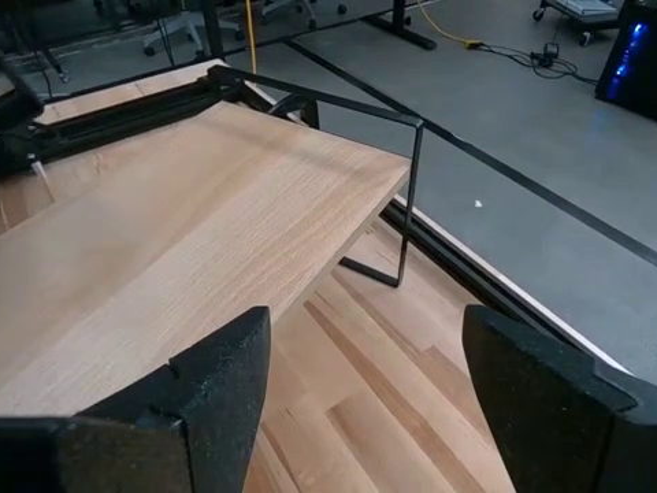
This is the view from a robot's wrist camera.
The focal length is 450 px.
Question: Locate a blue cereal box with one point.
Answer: no blue cereal box visible

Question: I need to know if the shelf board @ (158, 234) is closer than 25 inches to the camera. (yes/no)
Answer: yes

